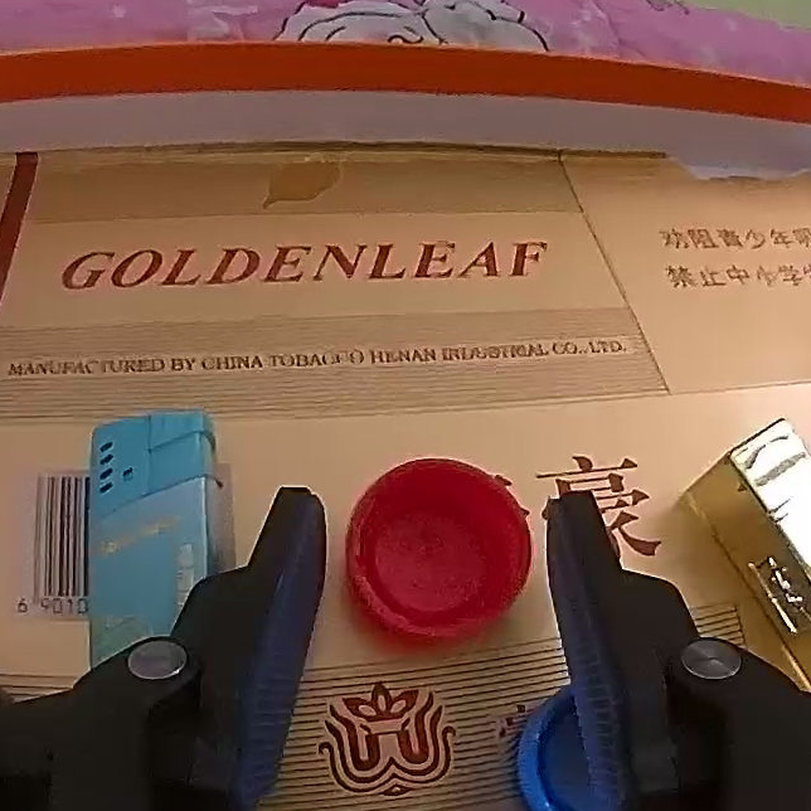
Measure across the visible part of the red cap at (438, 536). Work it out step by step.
True size ≈ 3.1 cm
Opposite edges: (438, 457), (438, 644)
Apparent size = 644 - 457 = 187 px
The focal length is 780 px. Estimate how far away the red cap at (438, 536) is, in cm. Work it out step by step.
Depth = focal length * true size / apparent size = 780 * 3.1 / 187 = 12.9 cm
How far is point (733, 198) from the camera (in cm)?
22.0
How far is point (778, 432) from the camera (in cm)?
14.1
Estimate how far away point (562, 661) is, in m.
0.126
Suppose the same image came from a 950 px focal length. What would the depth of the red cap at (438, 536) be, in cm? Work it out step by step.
Depth = focal length * true size / apparent size = 950 * 3.1 / 187 = 15.7 cm
